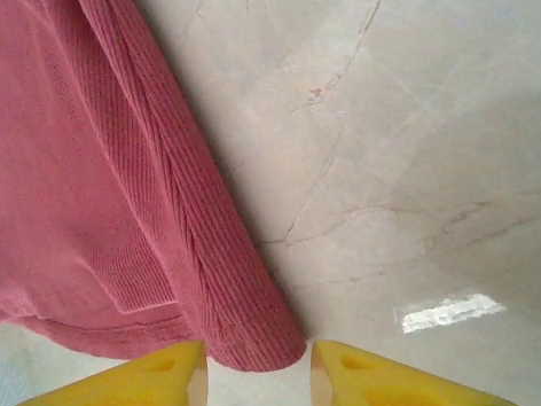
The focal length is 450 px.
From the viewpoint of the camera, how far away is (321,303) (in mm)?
127

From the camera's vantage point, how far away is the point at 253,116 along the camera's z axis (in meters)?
0.118

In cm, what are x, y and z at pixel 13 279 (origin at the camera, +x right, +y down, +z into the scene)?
(-16.1, 4.8, 27.5)

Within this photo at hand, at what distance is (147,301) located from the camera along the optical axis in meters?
0.175

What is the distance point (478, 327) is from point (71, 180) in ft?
0.545

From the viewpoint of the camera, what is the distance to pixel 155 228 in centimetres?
14.5

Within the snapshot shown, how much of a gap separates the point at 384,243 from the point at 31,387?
1.369 feet

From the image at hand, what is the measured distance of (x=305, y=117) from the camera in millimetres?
108

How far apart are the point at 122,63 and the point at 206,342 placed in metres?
0.088

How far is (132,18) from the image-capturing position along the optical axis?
0.126 m

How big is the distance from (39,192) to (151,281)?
3.57 inches

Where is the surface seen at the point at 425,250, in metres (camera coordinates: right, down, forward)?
(0.034, 0.010, 0.101)

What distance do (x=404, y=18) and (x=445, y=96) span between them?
0.66 inches

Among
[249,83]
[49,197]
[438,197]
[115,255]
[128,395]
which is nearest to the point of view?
[128,395]

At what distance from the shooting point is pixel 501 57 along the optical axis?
7.8 centimetres

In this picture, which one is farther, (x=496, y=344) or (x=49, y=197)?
(x=49, y=197)

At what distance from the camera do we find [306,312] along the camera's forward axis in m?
0.132

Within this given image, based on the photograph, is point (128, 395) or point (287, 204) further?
point (287, 204)

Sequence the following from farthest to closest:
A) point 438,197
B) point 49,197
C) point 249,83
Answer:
point 49,197
point 249,83
point 438,197

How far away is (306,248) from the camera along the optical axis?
12.3 centimetres

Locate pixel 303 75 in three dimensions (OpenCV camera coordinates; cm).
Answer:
(0.8, -3.0, 10.4)

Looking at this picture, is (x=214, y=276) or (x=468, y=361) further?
(x=214, y=276)
